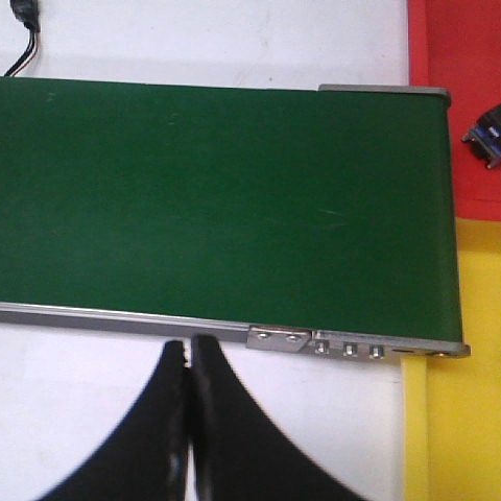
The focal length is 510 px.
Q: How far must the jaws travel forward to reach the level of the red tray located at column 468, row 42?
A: 343 millimetres
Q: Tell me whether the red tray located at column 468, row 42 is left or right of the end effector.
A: right
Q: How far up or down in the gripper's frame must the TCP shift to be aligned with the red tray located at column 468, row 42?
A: 72 millimetres up
